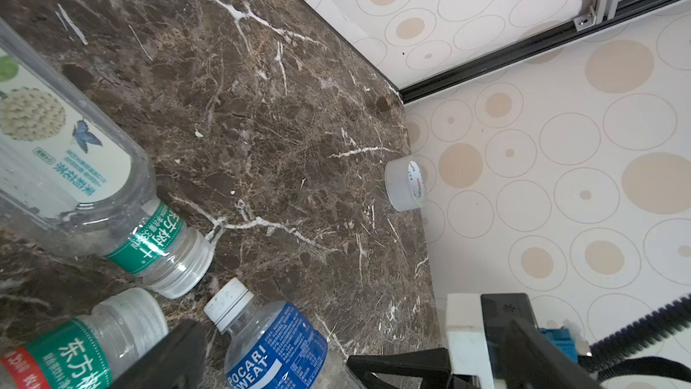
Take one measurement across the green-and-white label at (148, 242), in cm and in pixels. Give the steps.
Actual size ≈ 1.9 cm
Opposite edges: (136, 230), (161, 255)
Apparent size = √((161 − 136)² + (255 − 230)²) = 35 px
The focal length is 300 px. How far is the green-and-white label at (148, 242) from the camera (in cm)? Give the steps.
Distance from the camera = focal length × actual size ÷ apparent size = 300 × 1.9 ÷ 35 = 16.3 cm
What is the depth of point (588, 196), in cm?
59.4
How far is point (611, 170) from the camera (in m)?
0.581
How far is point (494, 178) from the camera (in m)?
0.692
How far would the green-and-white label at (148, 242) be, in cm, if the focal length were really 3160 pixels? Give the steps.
Distance from the camera = focal length × actual size ÷ apparent size = 3160 × 1.9 ÷ 35 = 171.5 cm
